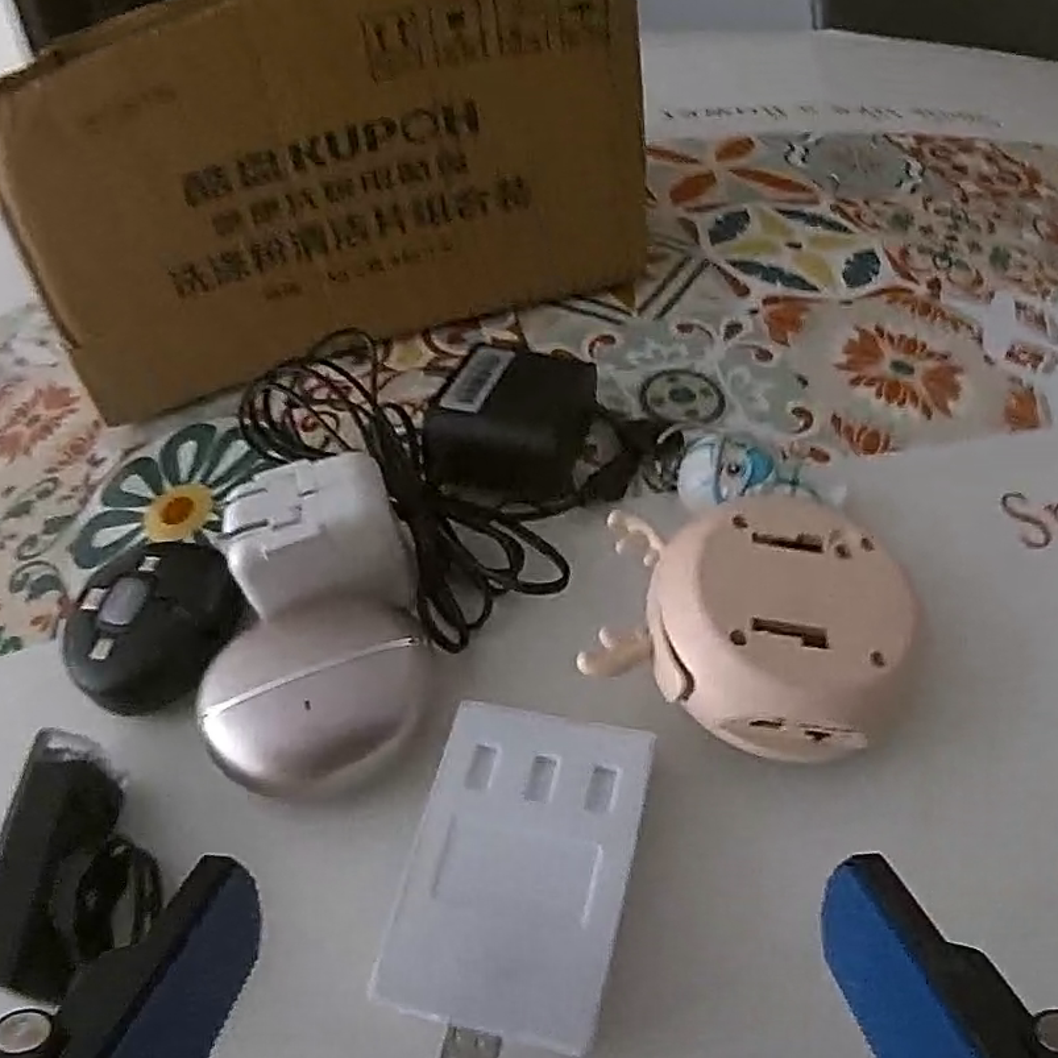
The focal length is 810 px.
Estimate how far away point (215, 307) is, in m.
0.265
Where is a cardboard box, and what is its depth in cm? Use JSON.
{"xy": [390, 136], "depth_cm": 23.0}
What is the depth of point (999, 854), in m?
0.174
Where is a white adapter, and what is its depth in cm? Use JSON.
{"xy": [310, 529], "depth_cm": 19.5}
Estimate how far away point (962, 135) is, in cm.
42.5
